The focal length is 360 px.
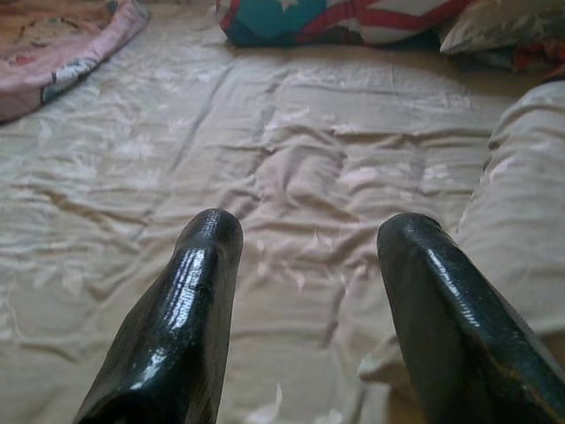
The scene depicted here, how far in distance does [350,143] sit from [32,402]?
57.9 cm

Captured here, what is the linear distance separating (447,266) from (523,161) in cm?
48.0

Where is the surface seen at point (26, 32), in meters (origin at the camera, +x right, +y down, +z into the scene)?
(-0.745, -0.526, 1.028)

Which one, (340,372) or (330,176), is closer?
(340,372)

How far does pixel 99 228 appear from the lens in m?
0.507

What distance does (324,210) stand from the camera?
53.0 centimetres

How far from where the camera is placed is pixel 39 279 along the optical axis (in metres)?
0.441

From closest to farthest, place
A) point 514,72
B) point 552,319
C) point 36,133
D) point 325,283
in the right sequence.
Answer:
point 552,319 < point 325,283 < point 36,133 < point 514,72

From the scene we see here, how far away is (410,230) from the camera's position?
3.42 inches

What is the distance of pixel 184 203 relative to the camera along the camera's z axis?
0.546m

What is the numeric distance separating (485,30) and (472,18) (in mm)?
38

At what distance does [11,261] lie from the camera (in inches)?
18.15

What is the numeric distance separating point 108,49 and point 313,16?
551 mm

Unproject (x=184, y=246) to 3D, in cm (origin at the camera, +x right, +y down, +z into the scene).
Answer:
(-2.2, 0.7, 8.0)

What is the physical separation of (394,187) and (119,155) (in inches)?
19.10

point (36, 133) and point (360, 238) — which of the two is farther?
point (36, 133)

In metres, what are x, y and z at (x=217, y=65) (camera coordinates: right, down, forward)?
(-0.173, -0.386, 0.929)

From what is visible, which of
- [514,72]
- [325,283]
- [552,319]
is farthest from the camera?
[514,72]

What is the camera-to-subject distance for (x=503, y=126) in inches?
23.59

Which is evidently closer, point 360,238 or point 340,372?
point 340,372

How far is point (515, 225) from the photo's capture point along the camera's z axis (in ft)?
1.192

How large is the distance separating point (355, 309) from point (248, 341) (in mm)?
125

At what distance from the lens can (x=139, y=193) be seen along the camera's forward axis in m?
0.565
